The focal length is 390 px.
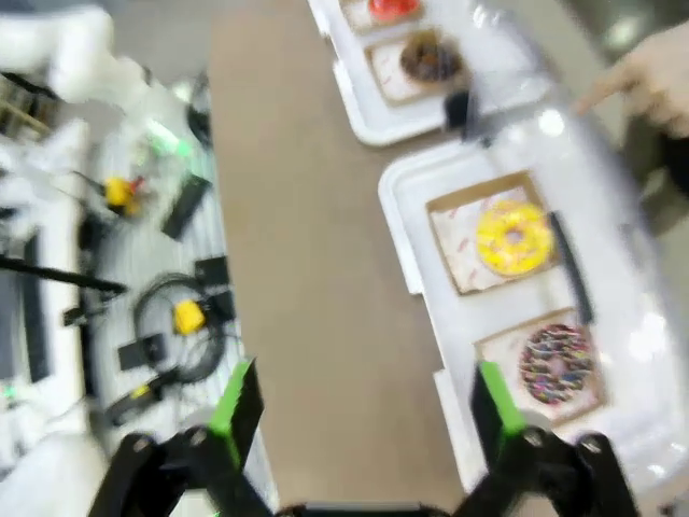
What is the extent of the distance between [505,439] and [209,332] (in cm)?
70.4

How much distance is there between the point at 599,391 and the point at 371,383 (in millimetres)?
286

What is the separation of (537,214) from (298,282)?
12.96 inches

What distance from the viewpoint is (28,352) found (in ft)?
2.57

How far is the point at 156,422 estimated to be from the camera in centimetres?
71.4

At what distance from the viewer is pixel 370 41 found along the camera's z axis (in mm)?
592

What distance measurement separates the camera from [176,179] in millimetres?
838

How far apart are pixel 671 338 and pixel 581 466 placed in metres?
0.46

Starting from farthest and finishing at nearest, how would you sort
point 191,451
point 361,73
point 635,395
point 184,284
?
point 184,284
point 361,73
point 635,395
point 191,451

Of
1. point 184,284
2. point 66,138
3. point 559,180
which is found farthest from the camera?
point 66,138

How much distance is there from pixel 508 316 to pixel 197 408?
59.6cm

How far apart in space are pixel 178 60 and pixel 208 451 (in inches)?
99.25

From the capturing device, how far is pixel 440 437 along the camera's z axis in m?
0.45

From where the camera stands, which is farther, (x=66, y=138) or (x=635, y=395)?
(x=66, y=138)

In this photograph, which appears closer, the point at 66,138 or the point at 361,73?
the point at 361,73

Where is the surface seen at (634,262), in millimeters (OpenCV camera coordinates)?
(365, -5, 408)

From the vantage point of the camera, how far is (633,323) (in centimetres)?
40.5

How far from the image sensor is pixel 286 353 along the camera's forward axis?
52.2cm

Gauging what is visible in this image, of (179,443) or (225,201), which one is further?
(225,201)

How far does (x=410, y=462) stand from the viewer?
44.9cm

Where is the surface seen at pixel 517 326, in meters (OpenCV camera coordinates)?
(0.195, 0.071, 0.426)

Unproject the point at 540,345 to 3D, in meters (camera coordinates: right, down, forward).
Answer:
(0.217, 0.090, 0.403)

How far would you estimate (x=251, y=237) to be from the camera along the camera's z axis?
57.6 cm
